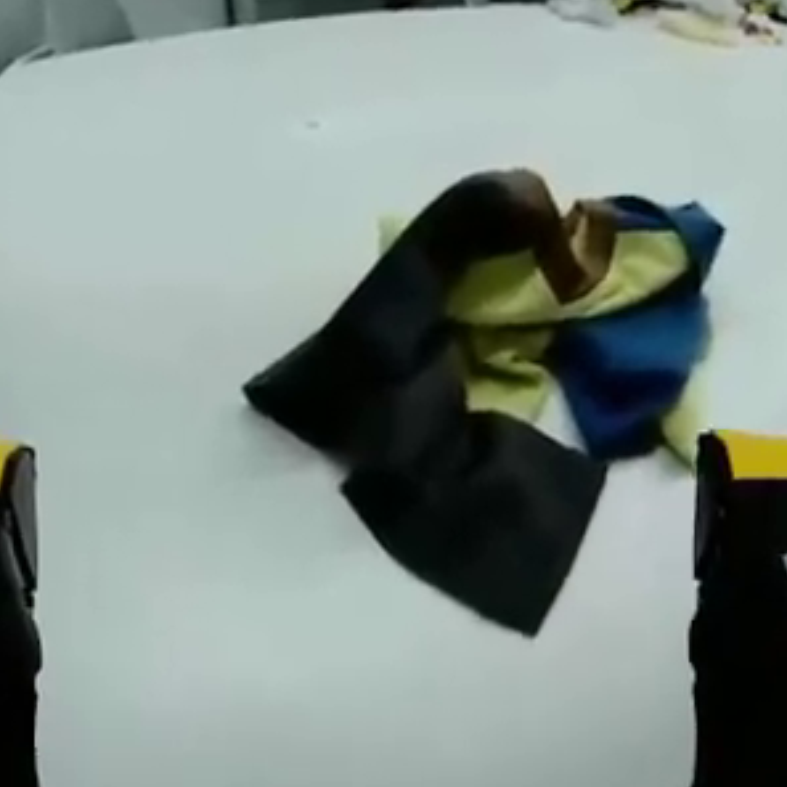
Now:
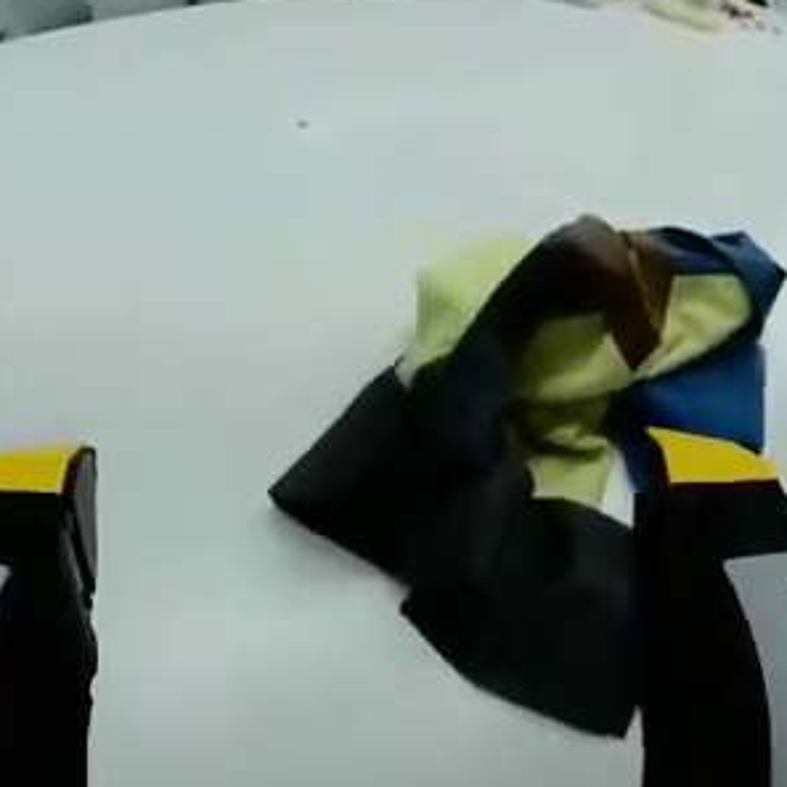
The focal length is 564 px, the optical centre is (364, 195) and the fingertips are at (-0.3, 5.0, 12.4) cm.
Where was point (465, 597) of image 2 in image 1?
[394, 483]
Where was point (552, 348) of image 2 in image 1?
[485, 279]
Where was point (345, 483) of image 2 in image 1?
[302, 379]
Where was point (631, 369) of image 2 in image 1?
[562, 303]
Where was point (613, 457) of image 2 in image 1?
[551, 385]
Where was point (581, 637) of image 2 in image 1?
[498, 529]
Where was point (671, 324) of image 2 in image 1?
[613, 274]
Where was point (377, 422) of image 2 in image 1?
[328, 331]
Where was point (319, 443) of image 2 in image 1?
[294, 351]
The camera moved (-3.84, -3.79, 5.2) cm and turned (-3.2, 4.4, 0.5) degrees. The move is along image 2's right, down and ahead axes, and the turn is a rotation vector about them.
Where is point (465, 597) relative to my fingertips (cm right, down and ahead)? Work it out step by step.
Match in image 1: (394, 483)
Lens distortion: too large to triangulate
Depth ≈ 15.5 cm
Right of the camera ≈ 3.4 cm
Down from the camera ≈ 13.8 cm
From the fingertips = (right, down, depth) − fingertips = (3.4, 13.8, 15.5) − (-0.3, 5.0, 12.4) = (3.7, 8.8, 3.1) cm
Between the fingers? no
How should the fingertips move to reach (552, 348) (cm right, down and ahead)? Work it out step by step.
Match in image 1: (485, 279)
Lens distortion: too large to triangulate
Depth ≈ 21.7 cm
Right of the camera ≈ 7.7 cm
Down from the camera ≈ 6.3 cm
From the fingertips = (right, down, depth) − fingertips = (7.7, 6.3, 21.7) − (-0.3, 5.0, 12.4) = (8.0, 1.3, 9.3) cm
Between the fingers? no
